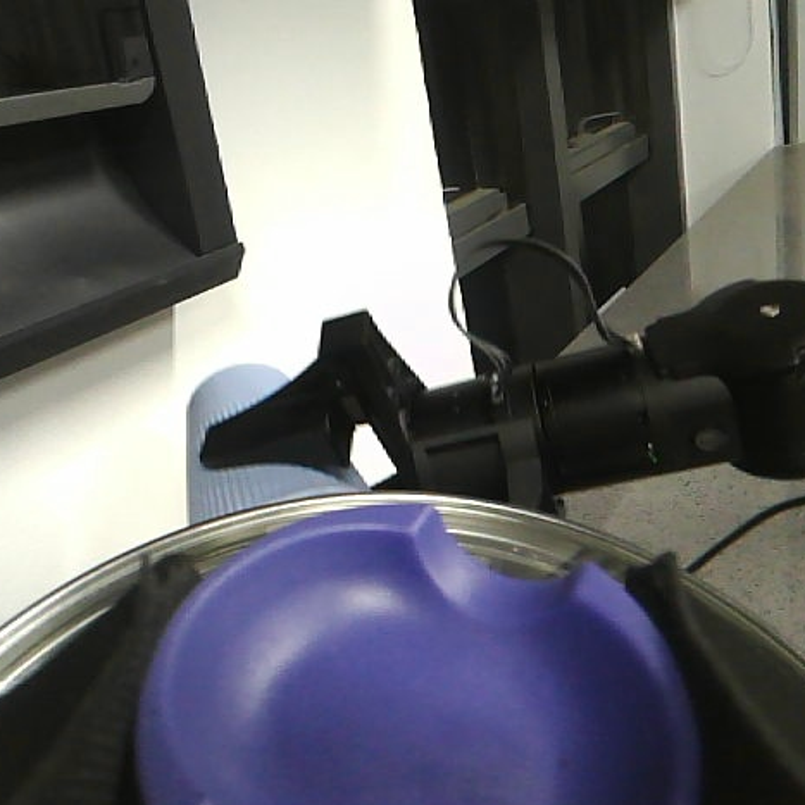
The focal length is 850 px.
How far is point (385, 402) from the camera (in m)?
0.314
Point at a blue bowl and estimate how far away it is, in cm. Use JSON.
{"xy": [352, 676], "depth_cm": 8.9}
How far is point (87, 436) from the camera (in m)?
0.541
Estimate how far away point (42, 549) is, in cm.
51.8
